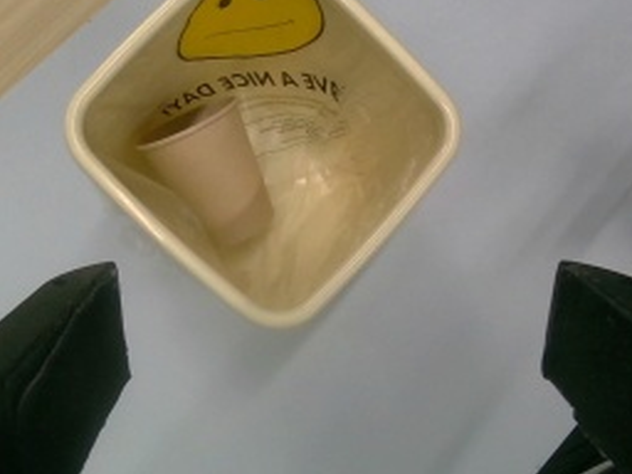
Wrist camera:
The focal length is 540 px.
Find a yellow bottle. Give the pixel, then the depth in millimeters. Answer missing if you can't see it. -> missing
The spot at column 220, row 470 is how far from the camera? -> 385 mm.
Does the paper cup appear closer to the camera than the spot at column 615, row 216 in this picture? Answer missing if you can't see it. -> Yes.
